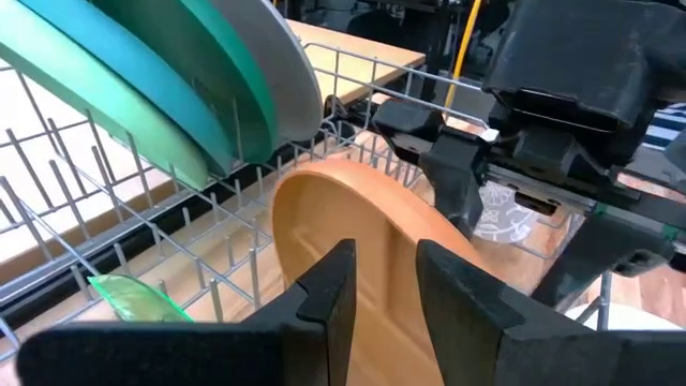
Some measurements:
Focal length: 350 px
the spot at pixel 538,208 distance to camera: 7.6 inches
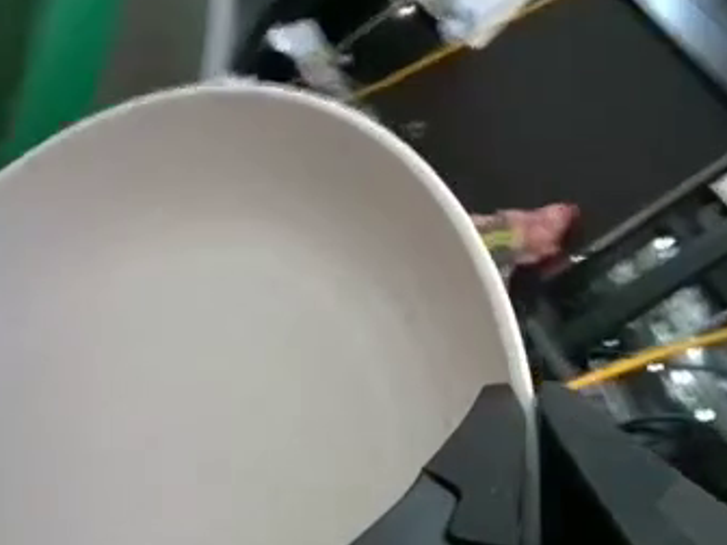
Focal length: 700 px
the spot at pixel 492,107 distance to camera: 136.9 inches
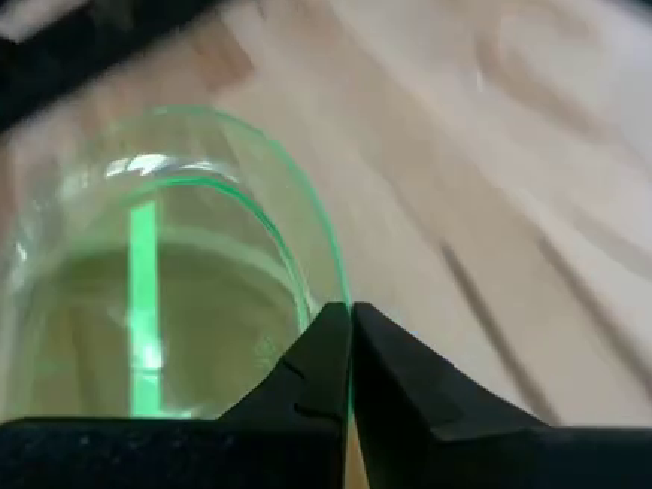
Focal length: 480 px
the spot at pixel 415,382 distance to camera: 2.7 inches
